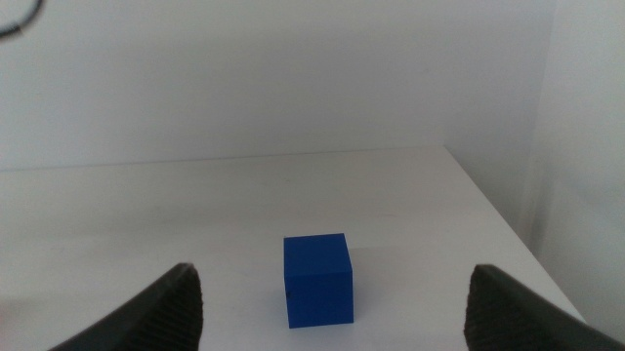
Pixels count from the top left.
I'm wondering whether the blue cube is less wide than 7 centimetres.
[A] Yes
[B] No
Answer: [A] Yes
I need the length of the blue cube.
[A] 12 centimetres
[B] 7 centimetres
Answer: [B] 7 centimetres
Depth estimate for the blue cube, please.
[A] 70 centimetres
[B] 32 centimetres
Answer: [B] 32 centimetres
